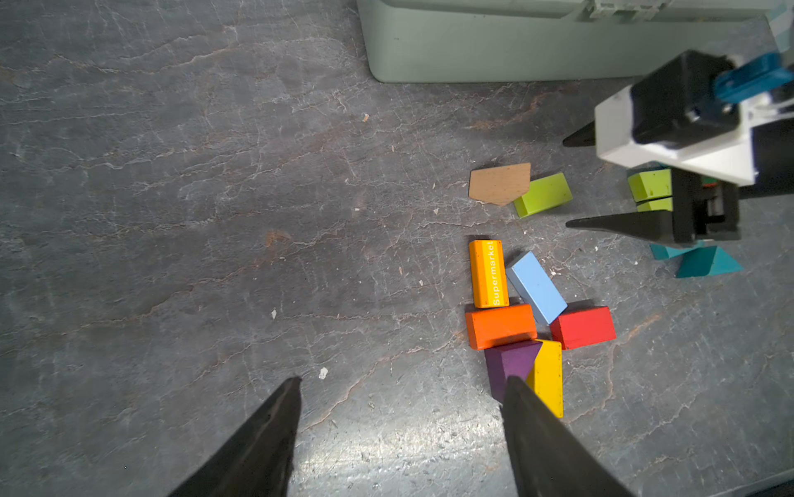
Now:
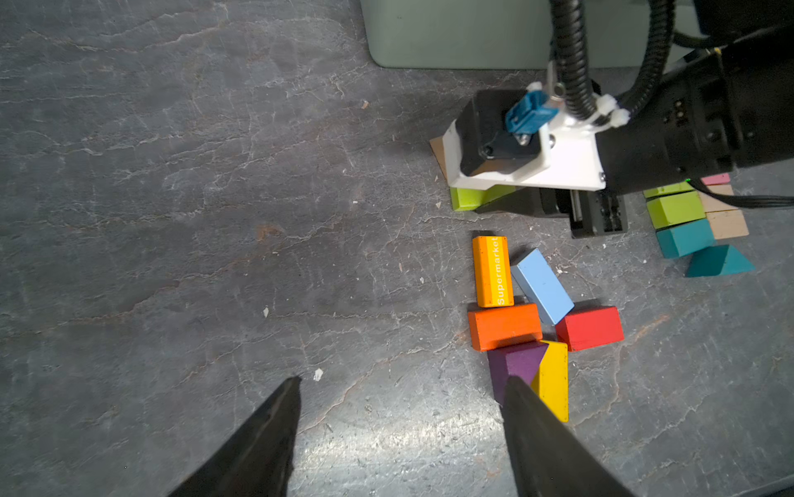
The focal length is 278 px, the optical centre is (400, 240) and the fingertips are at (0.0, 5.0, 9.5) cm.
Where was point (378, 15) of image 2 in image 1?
[377, 36]
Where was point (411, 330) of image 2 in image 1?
[411, 330]
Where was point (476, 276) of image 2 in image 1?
[473, 278]
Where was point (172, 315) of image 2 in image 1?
[186, 317]
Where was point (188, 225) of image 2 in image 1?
[201, 233]
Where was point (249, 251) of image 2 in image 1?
[258, 257]
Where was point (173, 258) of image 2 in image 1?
[187, 264]
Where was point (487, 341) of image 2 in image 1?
[484, 340]
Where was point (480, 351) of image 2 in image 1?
[477, 349]
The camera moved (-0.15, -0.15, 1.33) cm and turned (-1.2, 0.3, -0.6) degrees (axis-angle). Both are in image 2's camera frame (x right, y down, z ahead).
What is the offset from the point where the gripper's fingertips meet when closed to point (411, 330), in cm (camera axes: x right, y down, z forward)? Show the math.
Match in image 1: (411, 330)
Lens distortion: small
With the camera's turn undone = (411, 330) rotated by (1.2, -0.3, 0.6) degrees = (409, 324)
Shift in y = 324 - 330 = -6 px, too small to triangulate
Depth by eye: about 23.3 cm
Right of the camera: about 0.9 cm
Down from the camera: about 7.1 cm
From the fingertips = (right, down, depth) - fingertips = (0.9, 7.1, 23.3) - (0.0, 5.0, 9.5) = (0.9, 2.1, 13.8) cm
Between the fingers? no
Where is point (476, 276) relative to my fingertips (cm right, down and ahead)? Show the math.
Match in image 1: (473, 278)
Lens distortion: small
With the camera's turn undone = (473, 278) rotated by (1.2, -0.3, 0.6) degrees = (471, 273)
Shift in x = 471 - 476 = -5 px, too small to triangulate
Depth by eye: about 24.9 cm
Right of the camera: about 6.8 cm
Down from the camera: about 3.0 cm
From the fingertips = (right, down, depth) - fingertips = (6.8, 3.0, 24.9) - (0.0, 5.0, 9.5) = (6.8, -2.0, 15.4) cm
Between the fingers? no
